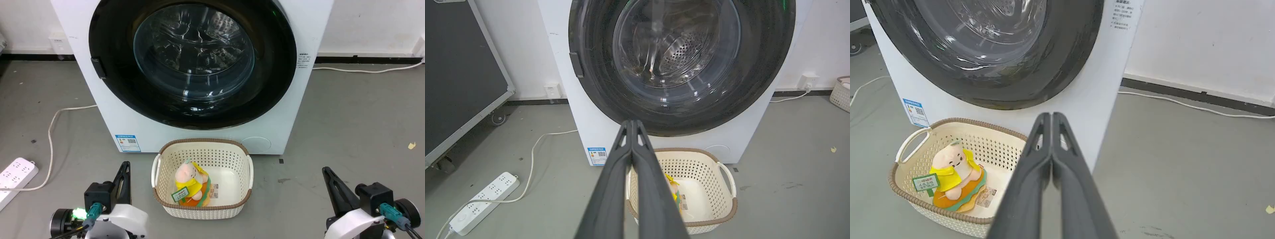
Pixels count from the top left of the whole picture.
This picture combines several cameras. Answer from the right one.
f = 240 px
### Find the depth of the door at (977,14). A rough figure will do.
Approximately 48 cm.

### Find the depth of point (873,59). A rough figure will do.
Approximately 108 cm.

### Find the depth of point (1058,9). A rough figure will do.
Approximately 36 cm.

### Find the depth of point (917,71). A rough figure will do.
Approximately 57 cm.

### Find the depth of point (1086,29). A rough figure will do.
Approximately 36 cm.

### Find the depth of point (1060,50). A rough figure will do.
Approximately 39 cm.

